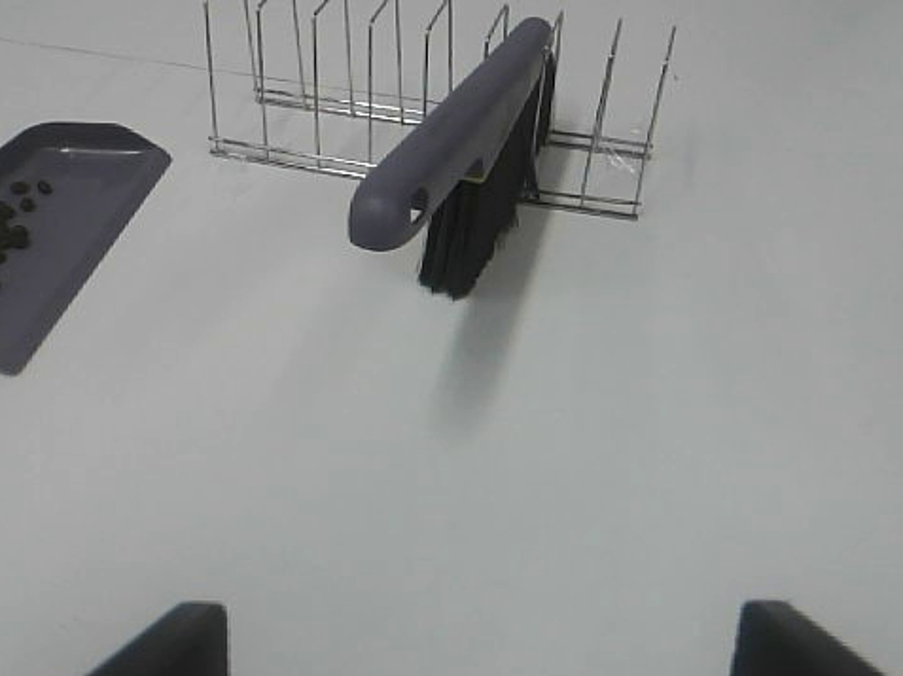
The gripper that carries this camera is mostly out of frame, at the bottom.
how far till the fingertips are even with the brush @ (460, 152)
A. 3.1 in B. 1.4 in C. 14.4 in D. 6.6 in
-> C
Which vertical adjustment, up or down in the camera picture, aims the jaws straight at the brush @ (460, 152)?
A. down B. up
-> B
